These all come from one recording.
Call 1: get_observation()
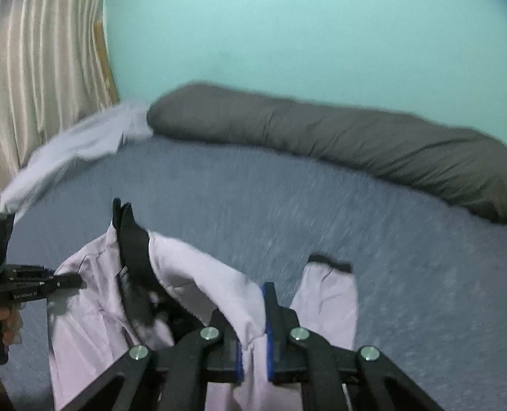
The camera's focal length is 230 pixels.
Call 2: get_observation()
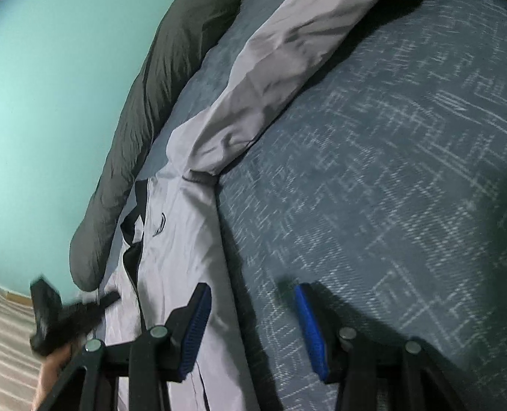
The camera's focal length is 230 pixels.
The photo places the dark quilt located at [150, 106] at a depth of 76.0 centimeters.
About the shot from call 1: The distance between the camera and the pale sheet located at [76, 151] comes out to 84.0 centimeters.
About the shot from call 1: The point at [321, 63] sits 83.0 centimeters from the camera.
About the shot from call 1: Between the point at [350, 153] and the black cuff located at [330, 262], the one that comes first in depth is the black cuff located at [330, 262].
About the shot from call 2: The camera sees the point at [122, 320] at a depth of 42.5 centimeters.
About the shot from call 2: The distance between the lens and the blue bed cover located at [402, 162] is 9.8 centimeters.
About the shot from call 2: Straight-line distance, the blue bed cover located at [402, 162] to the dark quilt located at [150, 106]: 88.9 centimeters.
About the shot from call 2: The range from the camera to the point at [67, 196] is 102.8 centimeters.
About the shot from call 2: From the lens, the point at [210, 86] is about 48.1 centimeters away.
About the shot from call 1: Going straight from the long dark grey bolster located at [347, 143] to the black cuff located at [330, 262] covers 46.8 centimeters.
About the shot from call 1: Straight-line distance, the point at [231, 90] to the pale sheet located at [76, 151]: 82.1 centimeters.
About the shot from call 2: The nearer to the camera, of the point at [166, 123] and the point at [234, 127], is the point at [234, 127].
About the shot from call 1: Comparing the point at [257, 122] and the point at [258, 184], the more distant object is the point at [257, 122].
